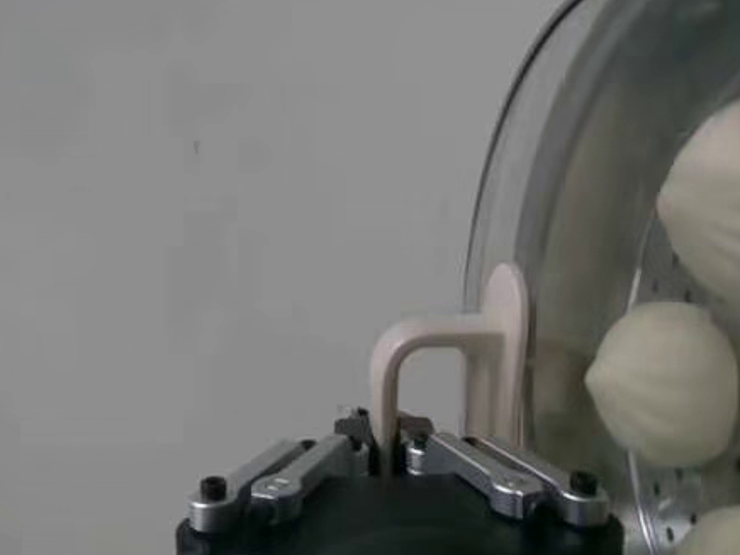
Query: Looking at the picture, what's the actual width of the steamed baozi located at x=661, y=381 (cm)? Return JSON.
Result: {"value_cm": 6.8}
